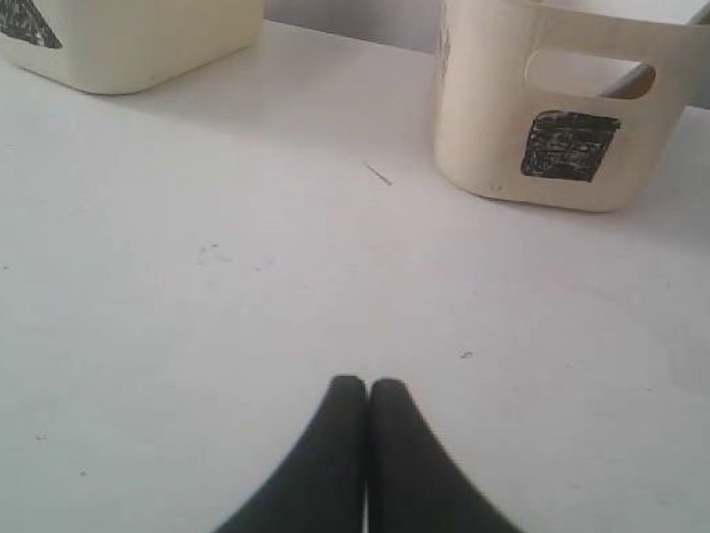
The depth offset of the spot at (87, 189) relative to the spot at (426, 477) is 365 mm.
Measured point to point, the spot at (520, 270) and the spot at (242, 104) are 291 mm apart.
The image puts the spot at (659, 317) at a depth of 403 mm.
From where the picture was taken, the spot at (242, 104) is about 574 mm away.
Between the spot at (520, 270) and the spot at (338, 118), the one more in the foreground is the spot at (520, 270).
The camera's distance to the spot at (548, 129) comes out to 431 mm.
